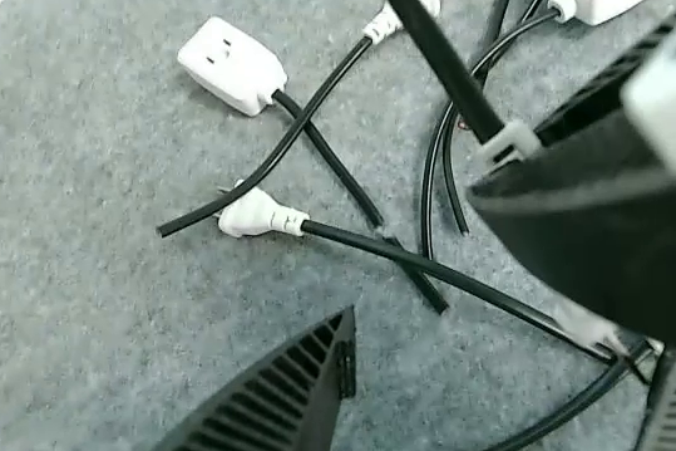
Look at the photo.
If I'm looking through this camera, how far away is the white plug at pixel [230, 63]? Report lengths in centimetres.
26.5 cm
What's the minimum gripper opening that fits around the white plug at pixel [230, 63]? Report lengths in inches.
1.3 in
